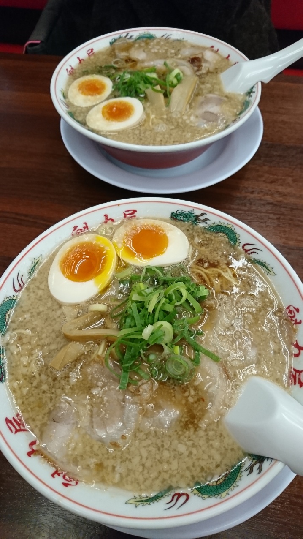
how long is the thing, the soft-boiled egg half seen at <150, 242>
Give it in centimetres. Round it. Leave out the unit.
6
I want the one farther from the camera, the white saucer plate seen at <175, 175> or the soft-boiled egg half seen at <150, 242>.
white saucer plate
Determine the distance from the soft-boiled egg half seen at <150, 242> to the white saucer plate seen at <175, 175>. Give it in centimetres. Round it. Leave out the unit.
11
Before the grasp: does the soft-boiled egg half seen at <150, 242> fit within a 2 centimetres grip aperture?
No
